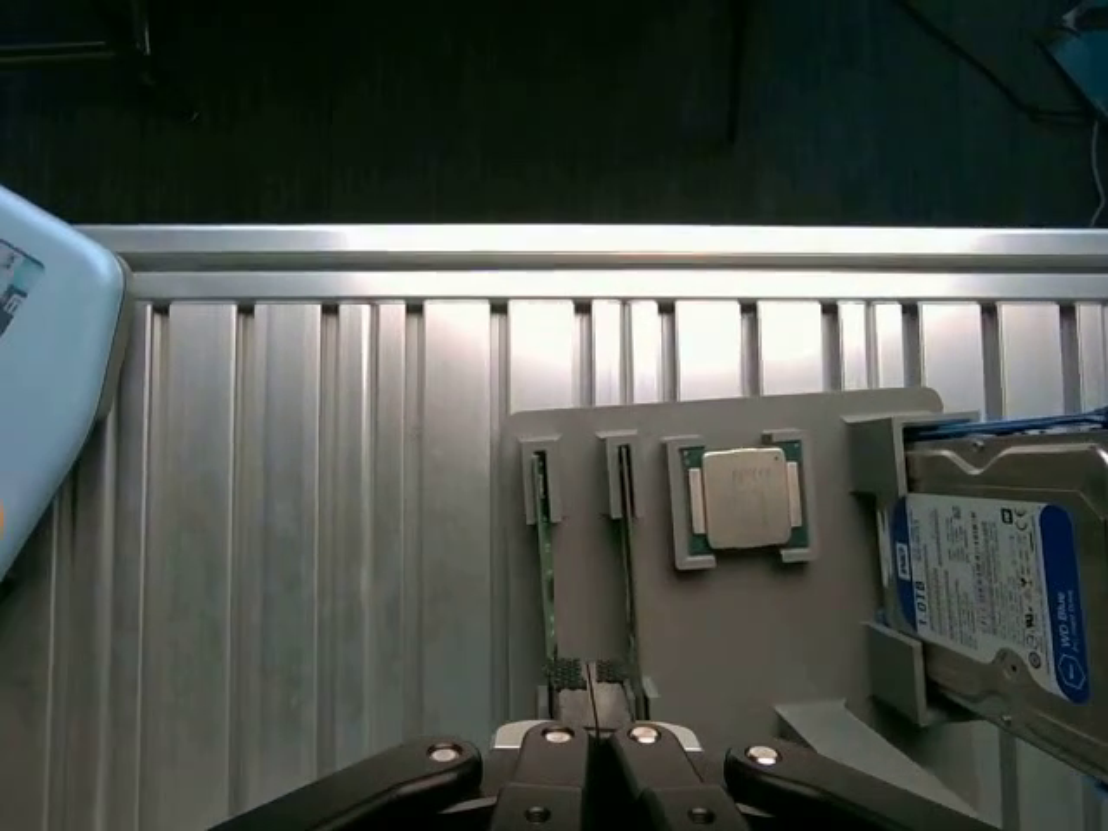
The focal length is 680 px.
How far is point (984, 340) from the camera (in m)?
0.334
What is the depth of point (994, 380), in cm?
33.1
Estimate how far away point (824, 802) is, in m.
0.091
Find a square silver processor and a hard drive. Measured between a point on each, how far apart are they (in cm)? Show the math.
Square silver processor: pixel (745, 476), depth ≈ 30.1 cm
Hard drive: pixel (998, 546), depth ≈ 22.9 cm
Gap across the image ≈ 6.9 cm
Depth gap = 30.1 - 22.9 = 7.2 cm
Straight-line distance = √(gap across the image² + depth gap²) = √(6.9² + 7.2²) = 10.0 cm
